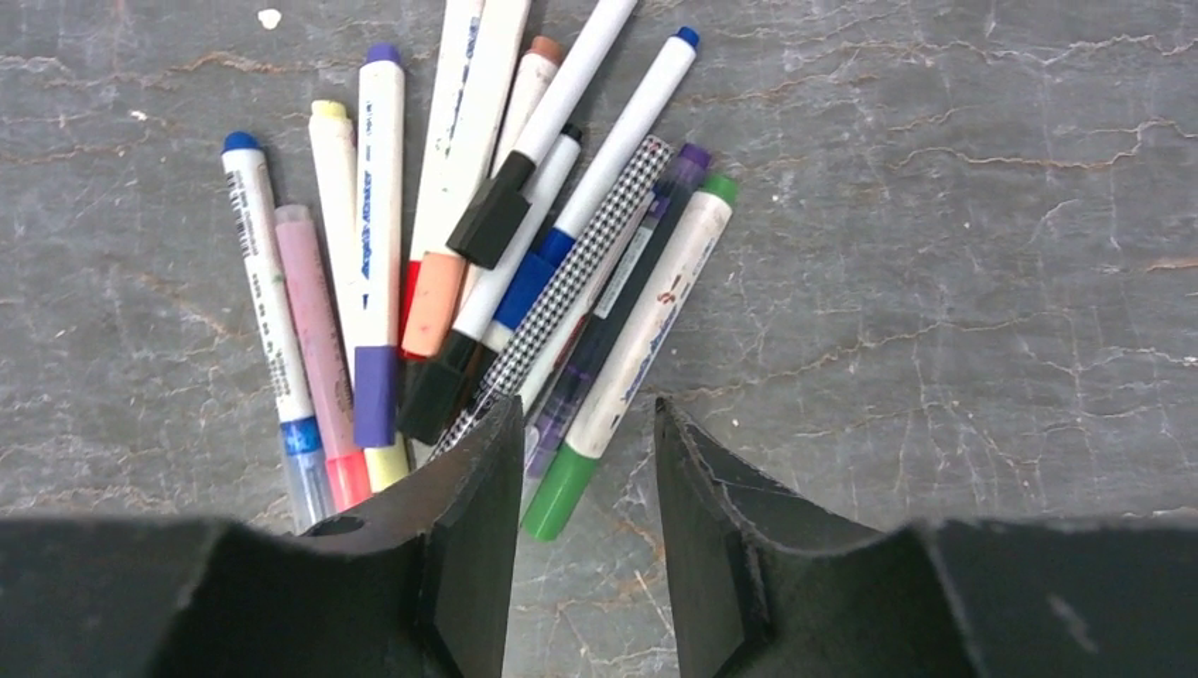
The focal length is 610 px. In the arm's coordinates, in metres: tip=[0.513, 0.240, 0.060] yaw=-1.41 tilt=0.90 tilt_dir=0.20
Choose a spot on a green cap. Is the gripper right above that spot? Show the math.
Green cap: at (571, 469)
Where the gripper would land: (597, 398)
Error right in the image ≈ -0.009 m
Error up in the image ≈ -0.022 m
Image right, in the arm's axes = (cos(yaw), sin(yaw)) = (cos(-1.41), sin(-1.41)) = (0.160, -0.987)
Image up, in the arm's axes = (-sin(yaw), cos(yaw)) = (0.987, 0.160)
Move = error right · image right + error up · image up = -0.009 · (0.160, -0.987) + (-0.022) · (0.987, 0.160) = (-0.023, 0.005) m
Goal = tip + move = (0.513, 0.240) + (-0.023, 0.005) = (0.490, 0.245) m
Length of the move = √((-0.023)² + 0.005²) = 0.024 m
Lined up (within 0.02 m)? 0.024 ≥ 0.02, so no
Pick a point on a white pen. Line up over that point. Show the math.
White pen: at (380, 76)
Where the gripper would land: (597, 398)
Error right in the image ≈ -0.064 m
Error up in the image ≈ 0.098 m
Image right, in the arm's axes = (cos(yaw), sin(yaw)) = (cos(-1.41), sin(-1.41)) = (0.160, -0.987)
Image up, in the arm's axes = (-sin(yaw), cos(yaw)) = (0.987, 0.160)
Move = error right · image right + error up · image up = -0.064 · (0.160, -0.987) + 0.098 · (0.987, 0.160) = (0.086, 0.079) m
Goal = tip + move = (0.513, 0.240) + (0.086, 0.079) = (0.599, 0.319) m
Length of the move = √(0.086² + 0.079²) = 0.117 m
Lined up to begin with (within 0.02 m)? 0.117 ≥ 0.02, so no
